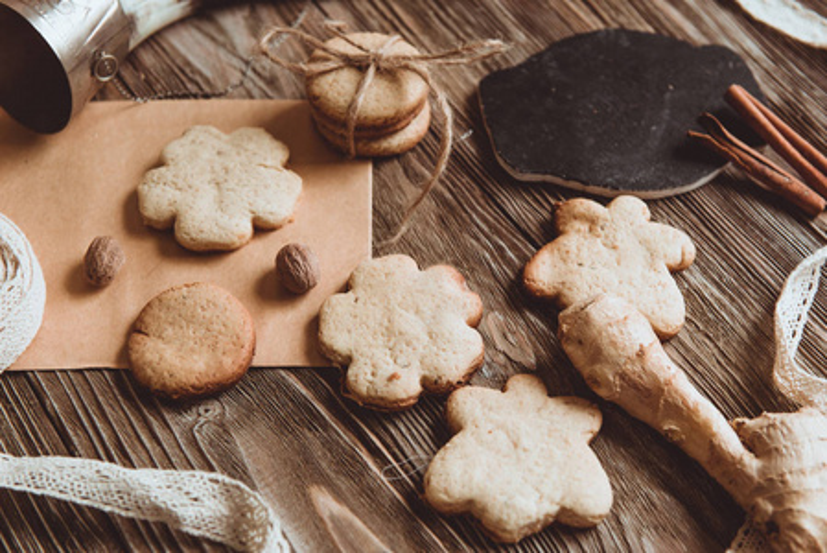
the gingerbread cookie at column 520, row 459 how wide
A rough figure will do. Around 65 millimetres
teleop here, will the round cookie at column 192, row 341 fit between the pads at 81 millimetres open? (yes/no) Yes
Give your best guess for how wide the cinnamon stick at column 757, row 166 is. A rough figure will do. Around 11 millimetres
Looking at this photo, what's the depth of the dark round slate board? A rough figure will do. Around 524 millimetres
